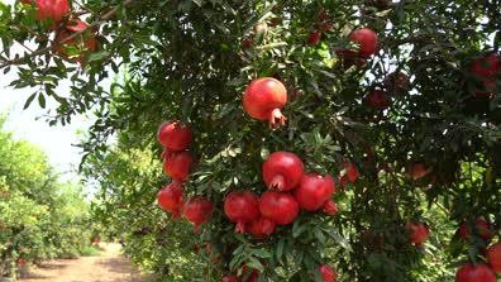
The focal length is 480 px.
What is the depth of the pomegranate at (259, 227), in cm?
121.0
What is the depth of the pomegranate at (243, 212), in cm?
120.4
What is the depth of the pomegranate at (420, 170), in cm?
171.1
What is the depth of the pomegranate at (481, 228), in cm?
153.6
